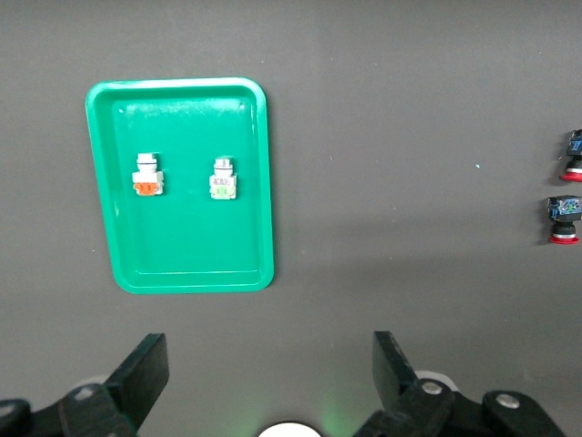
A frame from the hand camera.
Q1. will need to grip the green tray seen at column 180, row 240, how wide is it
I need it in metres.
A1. 0.263 metres

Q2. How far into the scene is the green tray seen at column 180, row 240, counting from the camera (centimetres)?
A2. 58.7 centimetres

